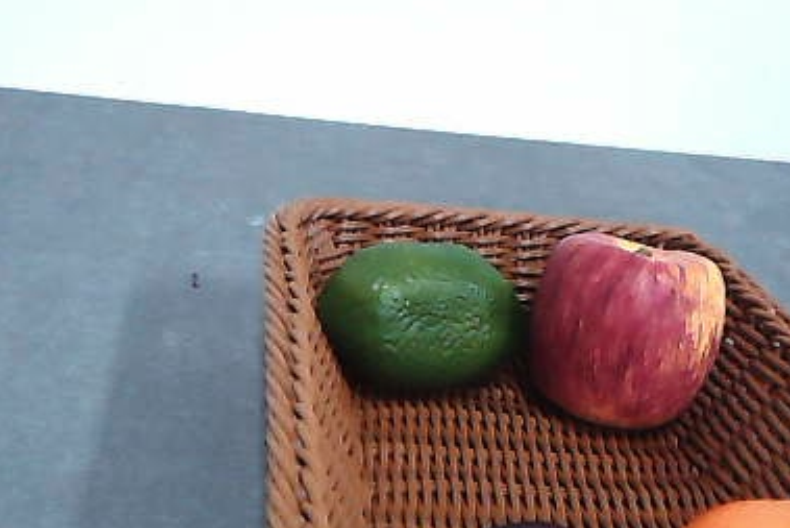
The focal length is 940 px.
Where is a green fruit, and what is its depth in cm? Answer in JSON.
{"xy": [413, 314], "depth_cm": 34.7}
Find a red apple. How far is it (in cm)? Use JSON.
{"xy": [626, 314], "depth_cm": 33.5}
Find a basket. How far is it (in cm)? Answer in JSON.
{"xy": [380, 481], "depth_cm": 33.0}
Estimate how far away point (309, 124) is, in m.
0.71
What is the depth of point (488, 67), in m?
0.70
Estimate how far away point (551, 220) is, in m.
0.41
